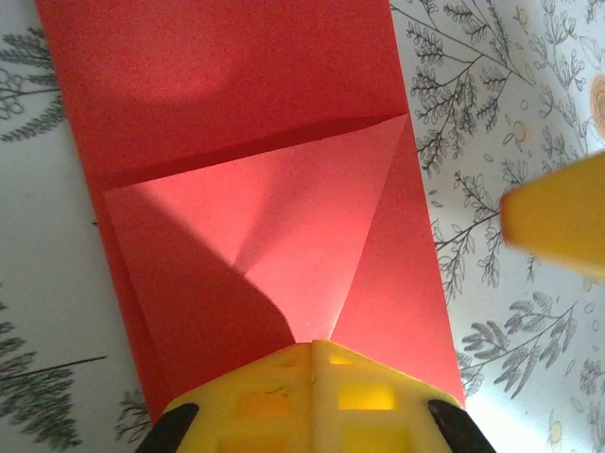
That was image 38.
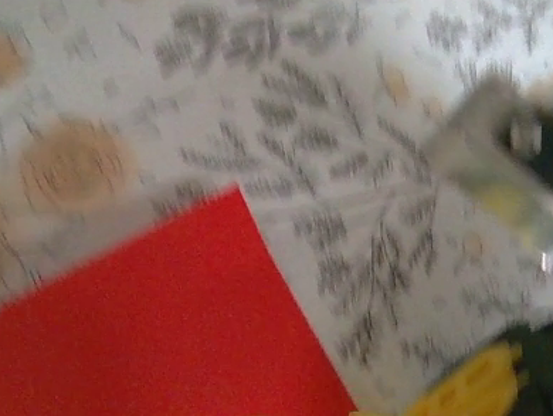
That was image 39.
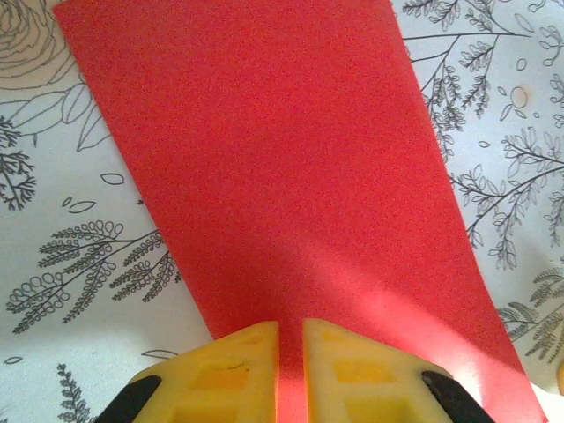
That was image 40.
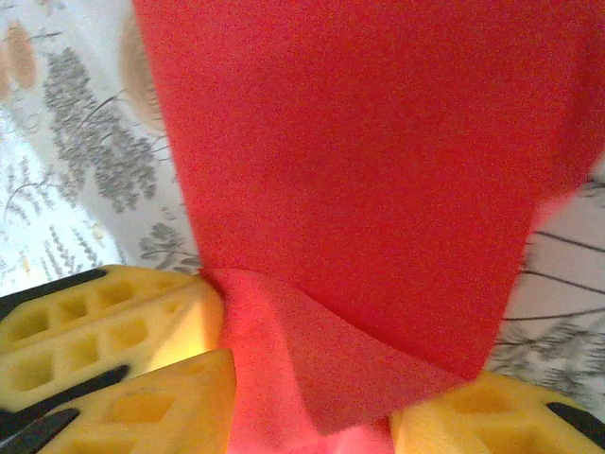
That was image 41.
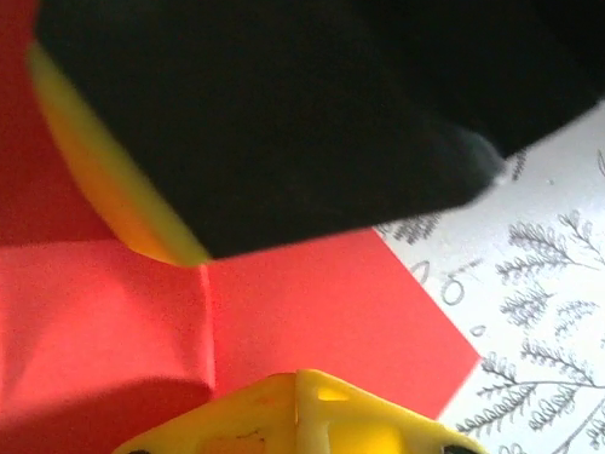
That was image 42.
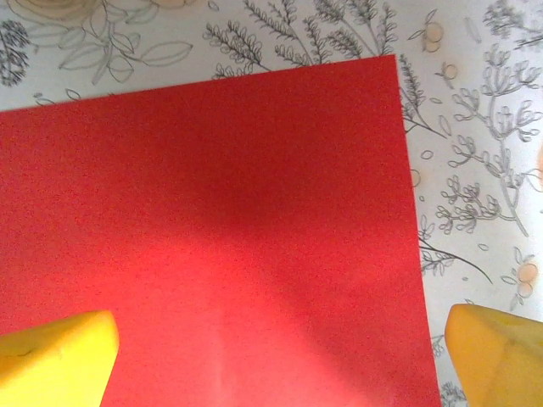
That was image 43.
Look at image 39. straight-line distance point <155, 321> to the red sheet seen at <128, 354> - 11mm
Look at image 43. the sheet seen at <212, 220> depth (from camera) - 144mm
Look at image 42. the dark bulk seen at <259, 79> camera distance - 49mm
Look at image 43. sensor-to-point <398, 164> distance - 160mm
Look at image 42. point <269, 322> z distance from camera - 102mm
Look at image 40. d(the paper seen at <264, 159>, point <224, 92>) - 22mm
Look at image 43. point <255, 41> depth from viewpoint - 139mm
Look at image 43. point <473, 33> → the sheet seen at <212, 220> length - 155mm
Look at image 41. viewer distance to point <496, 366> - 80mm
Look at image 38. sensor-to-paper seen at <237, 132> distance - 89mm
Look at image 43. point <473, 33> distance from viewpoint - 161mm
